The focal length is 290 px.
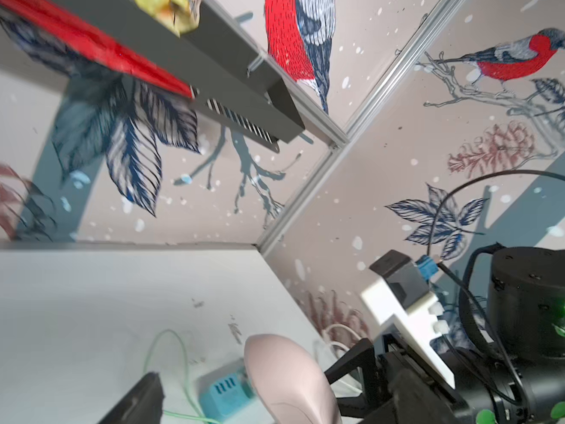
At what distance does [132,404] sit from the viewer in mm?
75

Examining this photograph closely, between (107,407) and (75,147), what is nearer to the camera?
(107,407)

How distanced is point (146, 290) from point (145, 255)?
8.9cm

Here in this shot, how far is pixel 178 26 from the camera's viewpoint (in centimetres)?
29.5

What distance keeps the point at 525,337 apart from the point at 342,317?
2.173 feet

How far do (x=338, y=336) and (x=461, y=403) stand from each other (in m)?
0.673

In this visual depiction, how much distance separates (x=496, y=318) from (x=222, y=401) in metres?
0.365

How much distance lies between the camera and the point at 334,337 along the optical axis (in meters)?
0.843

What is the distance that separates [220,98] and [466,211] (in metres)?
0.631

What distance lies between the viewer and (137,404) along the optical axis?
0.076 metres

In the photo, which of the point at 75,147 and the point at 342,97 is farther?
the point at 342,97

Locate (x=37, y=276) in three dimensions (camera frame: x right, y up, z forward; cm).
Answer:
(-35.1, -8.7, 40.1)

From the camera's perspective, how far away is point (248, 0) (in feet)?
1.521

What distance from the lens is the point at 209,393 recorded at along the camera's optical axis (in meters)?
0.413

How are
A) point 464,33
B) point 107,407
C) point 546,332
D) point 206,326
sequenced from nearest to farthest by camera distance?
point 546,332
point 107,407
point 206,326
point 464,33

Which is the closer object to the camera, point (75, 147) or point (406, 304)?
point (406, 304)

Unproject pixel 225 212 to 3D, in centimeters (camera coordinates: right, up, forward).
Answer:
(-15.3, -0.3, 77.4)

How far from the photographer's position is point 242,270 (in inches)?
30.58

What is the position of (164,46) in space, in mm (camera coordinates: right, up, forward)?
(-105, 137, 257)

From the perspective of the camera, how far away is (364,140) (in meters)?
0.851

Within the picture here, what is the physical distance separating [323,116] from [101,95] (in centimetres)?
46.0

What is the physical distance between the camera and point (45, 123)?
0.387m

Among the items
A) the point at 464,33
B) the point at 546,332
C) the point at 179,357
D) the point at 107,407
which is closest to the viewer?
the point at 546,332
